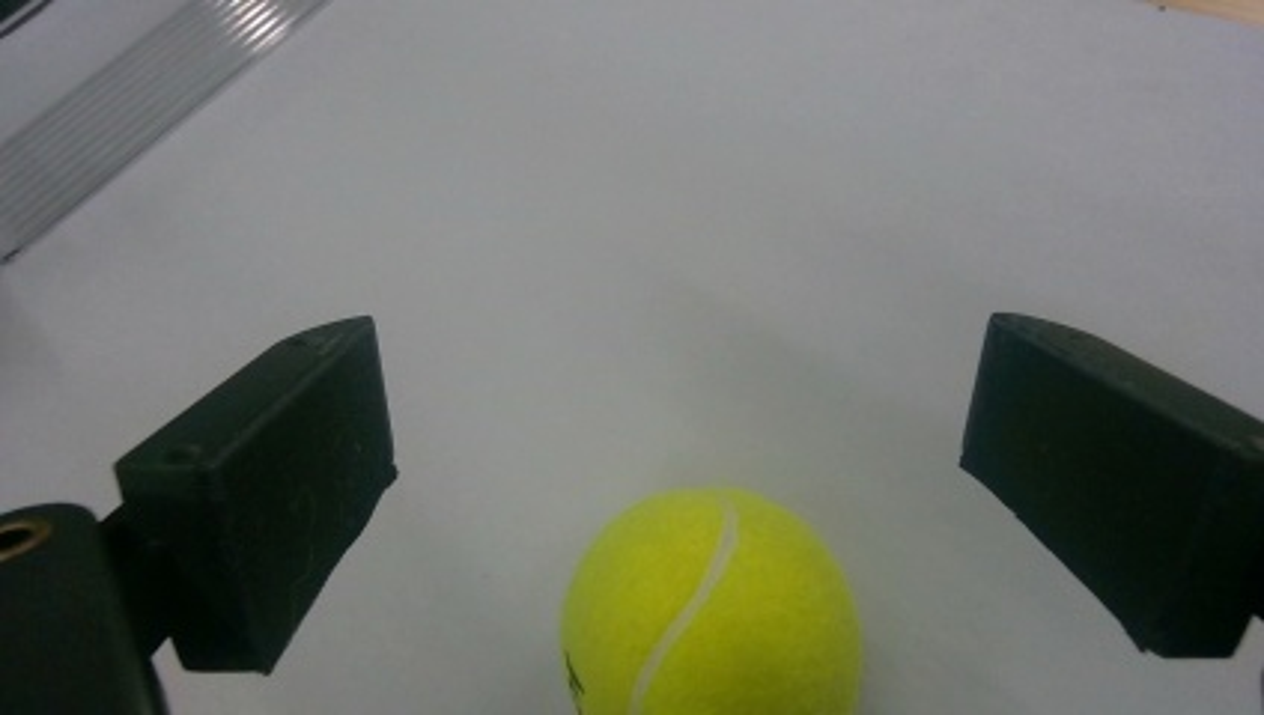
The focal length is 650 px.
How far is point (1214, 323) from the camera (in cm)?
18.0
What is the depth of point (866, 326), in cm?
20.4
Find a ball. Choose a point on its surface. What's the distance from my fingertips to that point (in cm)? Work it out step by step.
Where the fingertips would meet: at (682, 394), depth ≈ 11.2 cm
Ball: at (713, 609), depth ≈ 12.0 cm
Forward = object depth - fingertip depth = 12.0 - 11.2 = 0.8 cm
Right of the fingertips ≈ 0.7 cm
Down from the fingertips ≈ 4.0 cm
Distance = √(forward² + right² + down²) = √(0.8² + 0.7² + 4.0²) = 4.1 cm
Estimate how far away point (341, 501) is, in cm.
8.1
